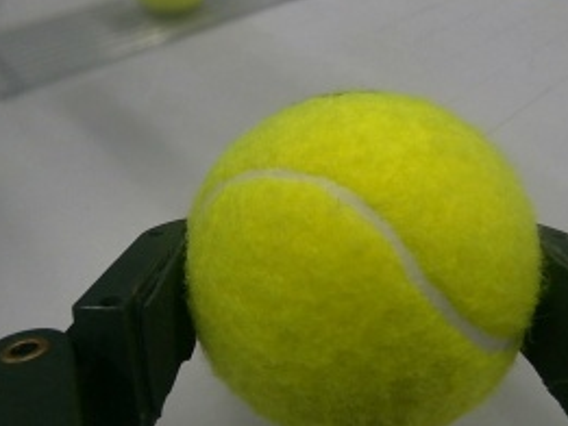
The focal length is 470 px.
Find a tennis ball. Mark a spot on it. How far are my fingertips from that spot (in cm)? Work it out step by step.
Where the fingertips would meet: pixel (350, 266), depth ≈ 11.2 cm
Tennis ball: pixel (362, 257), depth ≈ 6.4 cm
Ahead = object depth - fingertip depth = 6.4 - 11.2 = -4.8 cm
Right of the fingertips ≈ -0.2 cm
Down from the fingertips ≈ -0.4 cm
Distance = √(ahead² + right² + down²) = √((-4.8)² + (-0.2)² + (-0.4)²) = 4.8 cm
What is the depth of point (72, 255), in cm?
17.6
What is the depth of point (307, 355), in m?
0.067
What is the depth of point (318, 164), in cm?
6.8
